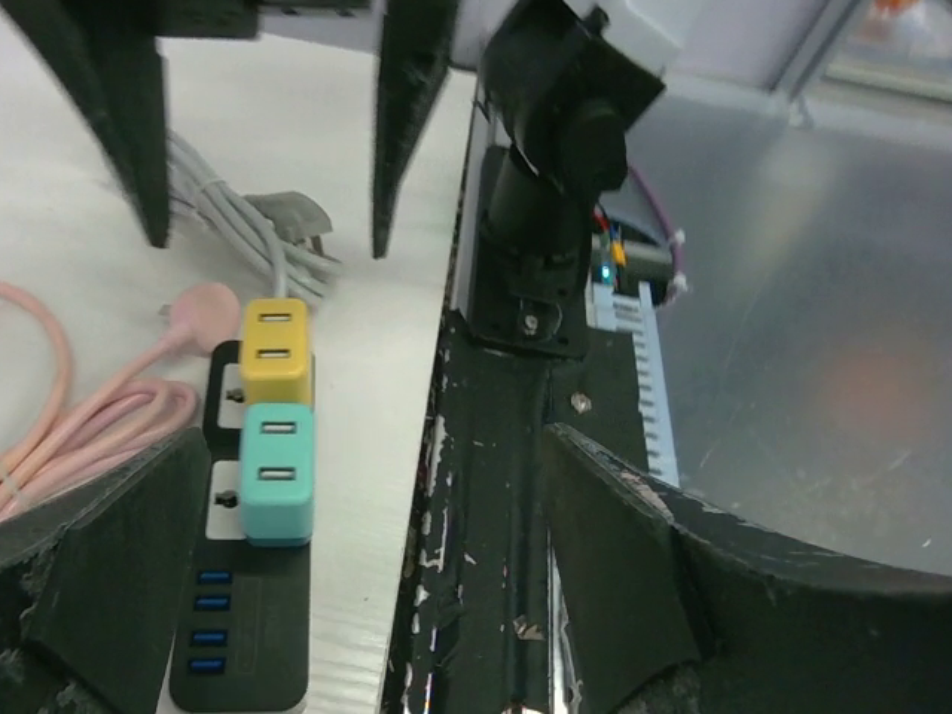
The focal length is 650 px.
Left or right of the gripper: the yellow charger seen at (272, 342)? left
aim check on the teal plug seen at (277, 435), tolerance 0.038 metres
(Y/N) N
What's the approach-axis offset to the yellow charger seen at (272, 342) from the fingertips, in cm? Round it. about 8 centimetres
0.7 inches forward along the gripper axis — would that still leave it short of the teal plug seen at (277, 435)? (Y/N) Y
